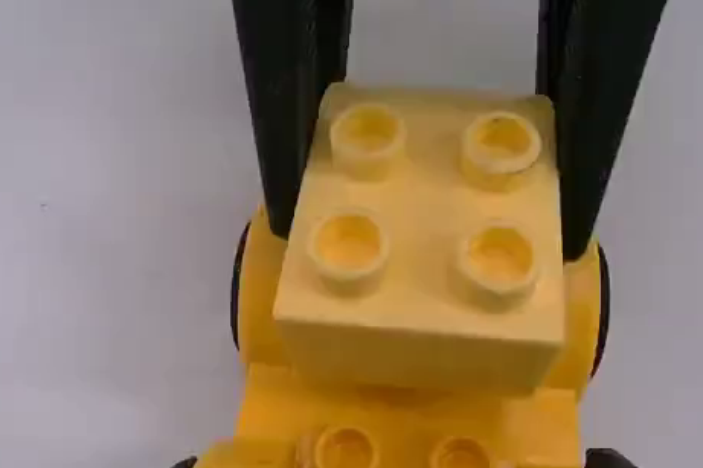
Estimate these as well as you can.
how wide is the pale yellow block, more than 1 centimeter? Write 1 for yes and 0 for no.
1
How far back from the lens is the dark wheels?
10 centimeters
the depth at the yellow car?
9 centimeters
